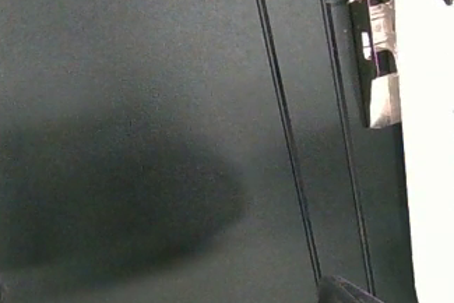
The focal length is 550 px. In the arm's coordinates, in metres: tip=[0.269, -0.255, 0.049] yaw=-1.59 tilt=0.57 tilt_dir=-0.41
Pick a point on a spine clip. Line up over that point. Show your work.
Spine clip: pixel (379, 16)
Going straight down, the gripper lands at: (140, 240)
Error right in the picture ≈ 0.073 m
Error up in the picture ≈ 0.069 m
Picture right, in the arm's axes = (cos(yaw), sin(yaw)) = (cos(-1.59), sin(-1.59)) = (-0.019, -1.000)
Picture up, in the arm's axes = (-sin(yaw), cos(yaw)) = (1.000, -0.019)
Move = error right × picture right + error up × picture up = 0.073 × (-0.019, -1.000) + 0.069 × (1.000, -0.019) = (0.068, -0.074) m
New position = tip + move = (0.269, -0.255) + (0.068, -0.074) = (0.337, -0.329) m
Distance to move = √(0.068² + (-0.074)²) = 0.100 m
Lined up to begin with (within 0.02 m)? 0.100 ≥ 0.02, so no
